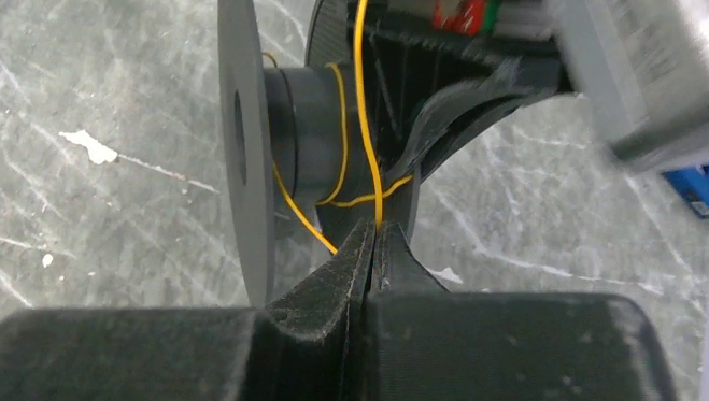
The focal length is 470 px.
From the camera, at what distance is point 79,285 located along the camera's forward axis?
340 mm

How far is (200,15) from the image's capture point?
390mm

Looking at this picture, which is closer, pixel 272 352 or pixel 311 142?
pixel 272 352

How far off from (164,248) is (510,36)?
12.19 inches

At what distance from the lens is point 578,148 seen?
0.451m

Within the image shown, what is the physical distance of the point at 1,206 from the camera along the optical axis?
0.338 metres

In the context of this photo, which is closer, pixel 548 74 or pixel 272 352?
pixel 272 352

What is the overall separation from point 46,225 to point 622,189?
1.643 ft

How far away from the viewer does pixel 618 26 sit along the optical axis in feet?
0.255

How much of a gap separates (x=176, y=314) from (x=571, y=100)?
500 mm

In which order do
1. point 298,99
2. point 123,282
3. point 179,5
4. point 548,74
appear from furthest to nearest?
1. point 179,5
2. point 123,282
3. point 298,99
4. point 548,74

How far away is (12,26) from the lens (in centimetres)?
35.8

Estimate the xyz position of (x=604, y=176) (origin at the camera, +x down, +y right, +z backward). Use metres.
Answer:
(-0.024, 0.255, -0.453)

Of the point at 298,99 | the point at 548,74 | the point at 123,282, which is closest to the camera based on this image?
the point at 548,74

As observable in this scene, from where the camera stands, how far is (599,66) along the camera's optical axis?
0.269 ft

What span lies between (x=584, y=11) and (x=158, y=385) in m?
0.091

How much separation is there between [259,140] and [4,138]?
0.865 ft

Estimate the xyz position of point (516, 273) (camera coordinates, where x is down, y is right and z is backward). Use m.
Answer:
(0.066, 0.147, -0.414)

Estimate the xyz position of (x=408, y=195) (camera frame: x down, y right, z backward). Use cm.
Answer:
(-0.3, 2.5, -21.3)

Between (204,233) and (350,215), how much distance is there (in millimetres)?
153

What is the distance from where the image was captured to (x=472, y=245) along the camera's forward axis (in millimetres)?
409

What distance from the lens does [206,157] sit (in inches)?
14.68
